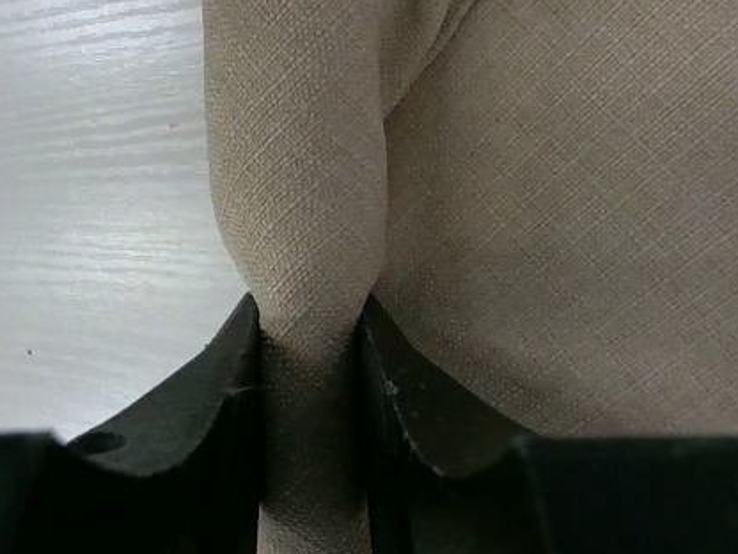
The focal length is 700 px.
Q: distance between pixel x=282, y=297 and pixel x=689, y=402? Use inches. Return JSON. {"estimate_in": 2.8}
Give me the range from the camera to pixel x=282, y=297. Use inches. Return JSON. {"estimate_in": 4.8}
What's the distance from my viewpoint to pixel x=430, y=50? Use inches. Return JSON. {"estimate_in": 5.2}
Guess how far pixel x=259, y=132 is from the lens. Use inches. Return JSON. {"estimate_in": 4.6}
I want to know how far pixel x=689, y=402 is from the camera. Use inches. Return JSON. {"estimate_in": 4.9}
